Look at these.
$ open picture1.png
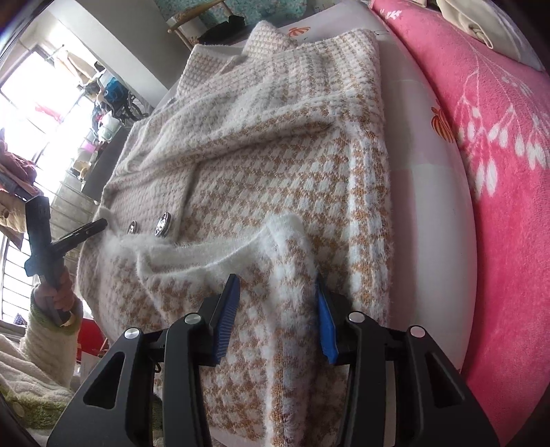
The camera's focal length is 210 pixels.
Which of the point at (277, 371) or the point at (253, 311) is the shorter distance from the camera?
the point at (277, 371)
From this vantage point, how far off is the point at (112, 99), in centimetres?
120 cm
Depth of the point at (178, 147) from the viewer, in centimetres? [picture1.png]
19 cm
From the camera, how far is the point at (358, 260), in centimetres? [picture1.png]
10 cm
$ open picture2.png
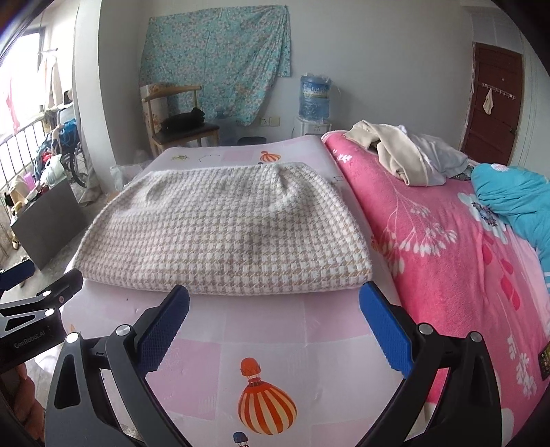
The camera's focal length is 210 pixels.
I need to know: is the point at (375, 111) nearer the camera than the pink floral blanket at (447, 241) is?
nope
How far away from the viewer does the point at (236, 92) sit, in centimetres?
153 cm
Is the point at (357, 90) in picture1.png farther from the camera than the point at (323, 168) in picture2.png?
nope
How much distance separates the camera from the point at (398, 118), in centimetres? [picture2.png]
166 cm
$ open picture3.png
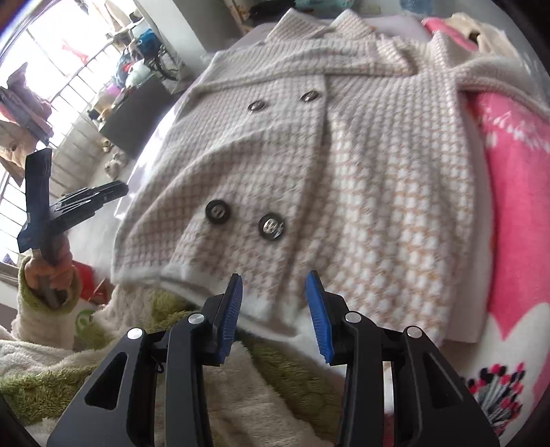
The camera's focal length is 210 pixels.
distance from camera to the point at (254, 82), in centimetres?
26 cm
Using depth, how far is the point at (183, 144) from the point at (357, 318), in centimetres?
29 cm
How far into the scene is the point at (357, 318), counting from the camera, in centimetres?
7 cm
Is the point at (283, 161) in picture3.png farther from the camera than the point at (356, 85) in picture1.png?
yep
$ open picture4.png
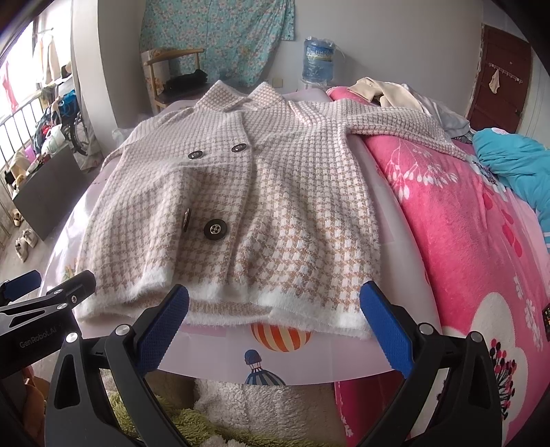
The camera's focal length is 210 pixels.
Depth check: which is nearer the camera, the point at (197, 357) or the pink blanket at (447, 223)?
the point at (197, 357)
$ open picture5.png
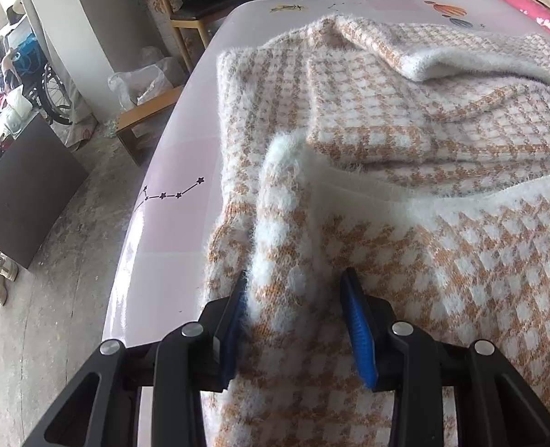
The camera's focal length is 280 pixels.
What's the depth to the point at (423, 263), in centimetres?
10 cm
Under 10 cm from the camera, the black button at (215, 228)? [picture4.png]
nope
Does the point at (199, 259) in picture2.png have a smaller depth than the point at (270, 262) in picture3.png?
nope
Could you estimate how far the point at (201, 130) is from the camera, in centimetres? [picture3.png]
26 cm
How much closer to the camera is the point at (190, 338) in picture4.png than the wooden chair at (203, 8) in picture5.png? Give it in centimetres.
63 cm
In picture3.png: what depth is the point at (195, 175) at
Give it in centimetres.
22 cm
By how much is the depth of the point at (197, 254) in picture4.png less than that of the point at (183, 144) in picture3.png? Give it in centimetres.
5 cm
